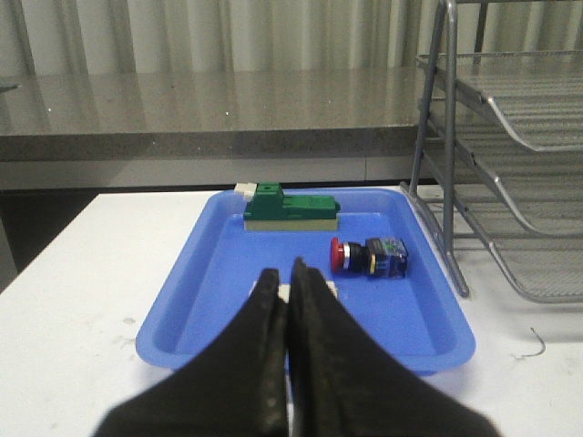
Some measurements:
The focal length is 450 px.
Judging by eye, the point at x=190, y=182 is 28 inches from the camera.
Seen from the camera, the point at x=515, y=66 lies at a depth of 25 inches.
Of the two, the point at x=417, y=402 and the point at x=258, y=322, the one nearest the camera is the point at x=417, y=402.
Of the point at x=246, y=402 and the point at x=50, y=137, the more remote from the camera is the point at x=50, y=137.
The actual distance between the point at x=515, y=66 and the point at x=50, y=137 is close to 27 inches.
The point at x=480, y=256 lies at roughly 20 inches from the camera.
The vector from the point at x=246, y=402 to the point at x=417, y=402 has a length of 1 inch.
